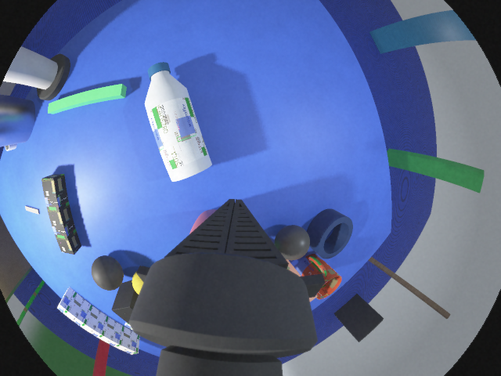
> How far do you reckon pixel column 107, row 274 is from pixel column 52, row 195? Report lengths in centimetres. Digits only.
16.8
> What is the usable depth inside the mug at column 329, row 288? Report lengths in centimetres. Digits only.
9.0
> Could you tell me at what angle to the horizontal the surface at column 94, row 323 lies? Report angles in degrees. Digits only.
90
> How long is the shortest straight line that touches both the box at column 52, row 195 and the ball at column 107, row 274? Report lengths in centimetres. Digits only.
4.6
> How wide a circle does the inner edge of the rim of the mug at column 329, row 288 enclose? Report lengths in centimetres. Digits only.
6.9
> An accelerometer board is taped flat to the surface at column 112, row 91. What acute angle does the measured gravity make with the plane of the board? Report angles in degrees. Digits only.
90
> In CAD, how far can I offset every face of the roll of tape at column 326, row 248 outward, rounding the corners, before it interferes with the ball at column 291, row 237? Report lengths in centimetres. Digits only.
2.4
